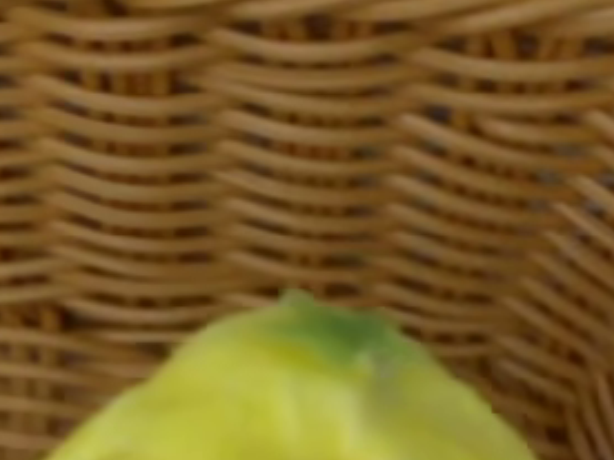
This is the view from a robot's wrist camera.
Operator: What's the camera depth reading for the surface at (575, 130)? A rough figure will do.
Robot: roughly 0.17 m
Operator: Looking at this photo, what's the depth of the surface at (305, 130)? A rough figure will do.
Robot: roughly 0.17 m
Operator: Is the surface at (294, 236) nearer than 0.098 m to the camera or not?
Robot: no
